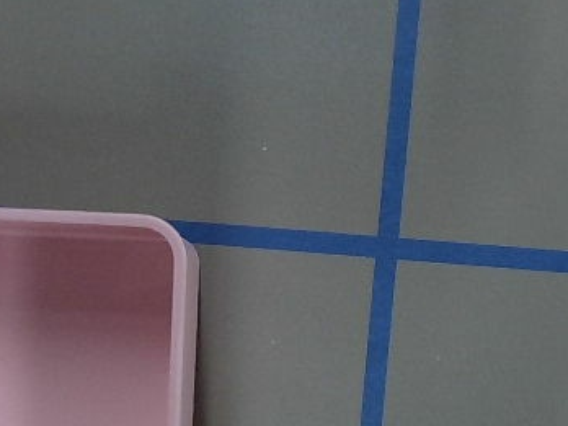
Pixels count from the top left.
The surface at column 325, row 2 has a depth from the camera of 35 centimetres.
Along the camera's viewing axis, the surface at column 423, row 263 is 35 centimetres out.
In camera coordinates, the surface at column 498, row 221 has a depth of 35 centimetres.
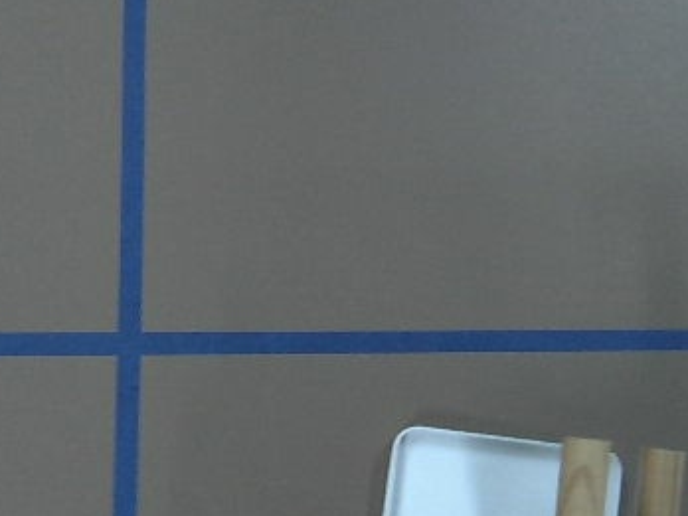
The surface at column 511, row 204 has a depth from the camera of 43 centimetres.
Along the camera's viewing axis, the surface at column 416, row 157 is 43 centimetres out.
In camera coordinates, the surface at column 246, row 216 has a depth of 42 centimetres.
